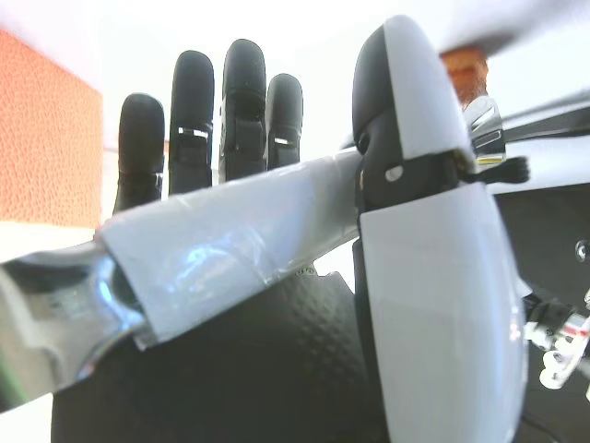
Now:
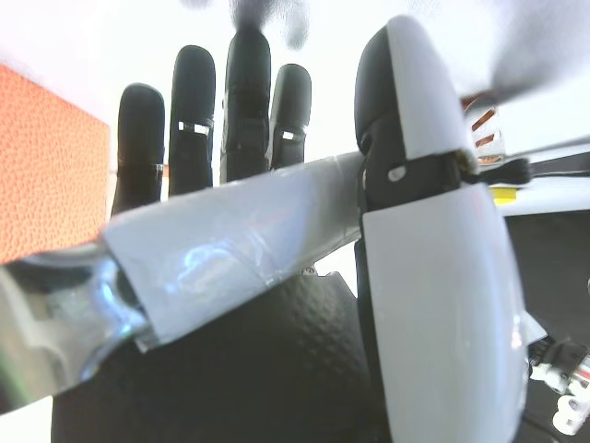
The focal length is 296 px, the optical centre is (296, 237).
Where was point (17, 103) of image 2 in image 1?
[12, 65]
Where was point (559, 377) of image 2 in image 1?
[544, 334]
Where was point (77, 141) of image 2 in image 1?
[72, 107]
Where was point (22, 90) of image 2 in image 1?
[17, 52]
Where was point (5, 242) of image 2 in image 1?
[5, 198]
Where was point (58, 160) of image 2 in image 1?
[54, 123]
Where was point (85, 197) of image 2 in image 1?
[81, 162]
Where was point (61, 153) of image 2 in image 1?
[56, 117]
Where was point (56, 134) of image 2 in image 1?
[51, 98]
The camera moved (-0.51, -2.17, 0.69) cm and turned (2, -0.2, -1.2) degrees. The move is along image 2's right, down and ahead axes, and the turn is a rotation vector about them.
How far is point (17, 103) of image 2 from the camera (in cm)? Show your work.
In image 1: (12, 65)
Lens distortion: too large to triangulate
Depth ~ 14.8 cm
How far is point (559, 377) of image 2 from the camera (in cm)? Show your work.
In image 1: (544, 334)
Lens distortion: too large to triangulate
Depth ~ 24.5 cm
